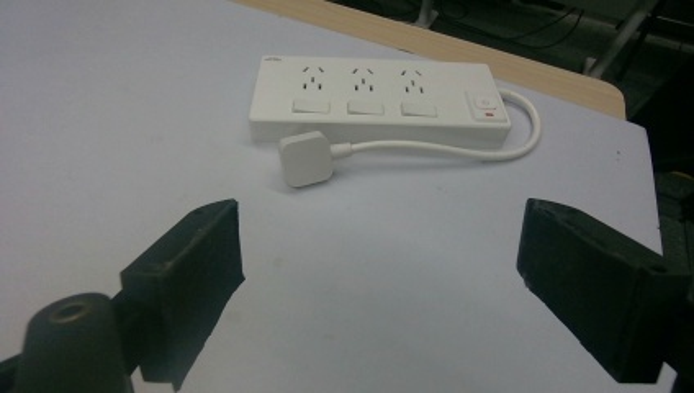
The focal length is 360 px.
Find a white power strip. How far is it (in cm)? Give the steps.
Pixel: (365, 100)
Edge pixels: (254, 97), (503, 106)
Size in pixels = √((503 − 254)² + (106 − 97)²) = 249 px
Physical size ≈ 20.7 cm
Depth = focal length × physical size ÷ size in pixels = 360 × 20.7 ÷ 249 = 29.9 cm
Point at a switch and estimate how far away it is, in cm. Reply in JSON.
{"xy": [305, 105], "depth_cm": 28.6}
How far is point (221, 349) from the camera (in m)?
0.201
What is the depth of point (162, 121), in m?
0.304
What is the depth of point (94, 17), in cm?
39.3
